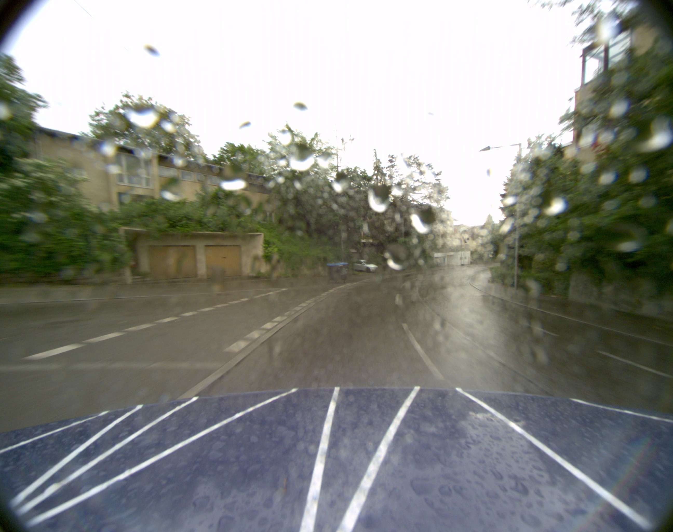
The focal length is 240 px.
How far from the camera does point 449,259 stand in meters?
62.2

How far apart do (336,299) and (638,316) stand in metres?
9.42

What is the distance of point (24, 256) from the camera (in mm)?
8995

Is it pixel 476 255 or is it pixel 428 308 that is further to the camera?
pixel 476 255

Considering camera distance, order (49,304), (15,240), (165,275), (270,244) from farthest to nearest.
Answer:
(270,244)
(165,275)
(15,240)
(49,304)

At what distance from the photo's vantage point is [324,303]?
9.53 meters

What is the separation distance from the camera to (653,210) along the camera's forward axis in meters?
5.09

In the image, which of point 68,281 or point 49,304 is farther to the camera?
point 68,281

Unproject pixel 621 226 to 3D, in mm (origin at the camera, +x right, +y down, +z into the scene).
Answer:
(7512, -1109, 6265)

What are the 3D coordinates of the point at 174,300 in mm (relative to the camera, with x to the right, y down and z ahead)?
(-6343, 1233, 9170)

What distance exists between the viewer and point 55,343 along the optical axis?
443 centimetres

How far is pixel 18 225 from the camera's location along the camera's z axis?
8.87 m

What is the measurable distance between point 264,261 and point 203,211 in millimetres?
5016

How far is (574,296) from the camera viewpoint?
911 centimetres

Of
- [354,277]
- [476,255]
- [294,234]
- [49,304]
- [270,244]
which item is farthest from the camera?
[476,255]

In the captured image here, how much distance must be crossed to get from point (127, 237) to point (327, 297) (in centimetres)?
1244

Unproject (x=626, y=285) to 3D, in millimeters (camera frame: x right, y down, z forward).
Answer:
(8613, 503, 7051)

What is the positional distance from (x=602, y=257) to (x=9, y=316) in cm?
1732

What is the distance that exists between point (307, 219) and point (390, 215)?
16.0 m

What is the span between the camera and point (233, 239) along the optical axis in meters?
16.9

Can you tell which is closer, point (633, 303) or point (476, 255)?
point (633, 303)

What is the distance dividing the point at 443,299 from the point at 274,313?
7130 millimetres

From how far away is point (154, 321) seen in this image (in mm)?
6152
